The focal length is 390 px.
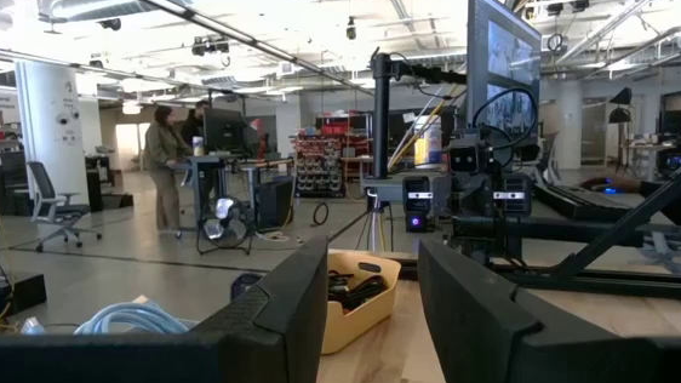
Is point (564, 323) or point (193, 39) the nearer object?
point (564, 323)

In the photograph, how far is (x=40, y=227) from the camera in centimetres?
427.5

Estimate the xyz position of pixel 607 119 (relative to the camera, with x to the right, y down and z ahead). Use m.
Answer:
(2.886, -0.778, 4.209)

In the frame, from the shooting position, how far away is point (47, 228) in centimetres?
418.0

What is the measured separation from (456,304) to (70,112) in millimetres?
5251

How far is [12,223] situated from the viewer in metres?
4.314

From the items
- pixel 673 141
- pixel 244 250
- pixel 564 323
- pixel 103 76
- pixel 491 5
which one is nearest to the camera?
pixel 564 323

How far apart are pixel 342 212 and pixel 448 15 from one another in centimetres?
261.7

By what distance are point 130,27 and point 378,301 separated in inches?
197.93

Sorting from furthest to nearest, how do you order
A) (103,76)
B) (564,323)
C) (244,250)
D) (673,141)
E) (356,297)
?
(103,76)
(673,141)
(244,250)
(356,297)
(564,323)

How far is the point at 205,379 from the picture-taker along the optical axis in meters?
0.037

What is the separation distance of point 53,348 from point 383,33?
514.7cm

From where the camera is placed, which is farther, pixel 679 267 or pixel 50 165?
pixel 50 165

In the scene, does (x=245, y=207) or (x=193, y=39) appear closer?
(x=245, y=207)

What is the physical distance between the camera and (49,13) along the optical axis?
3732 mm

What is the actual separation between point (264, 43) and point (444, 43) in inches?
86.88

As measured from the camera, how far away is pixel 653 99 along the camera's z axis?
4288mm

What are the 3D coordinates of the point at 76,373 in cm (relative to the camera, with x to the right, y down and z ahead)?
(-2.5, 1.7, 3.6)

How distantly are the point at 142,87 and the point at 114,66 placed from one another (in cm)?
38.4

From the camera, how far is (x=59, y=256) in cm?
342.7

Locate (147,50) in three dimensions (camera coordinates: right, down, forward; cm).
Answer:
(-233.8, -170.6, 467.1)

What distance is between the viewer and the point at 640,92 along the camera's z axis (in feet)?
14.190

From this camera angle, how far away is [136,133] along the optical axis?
16.622ft
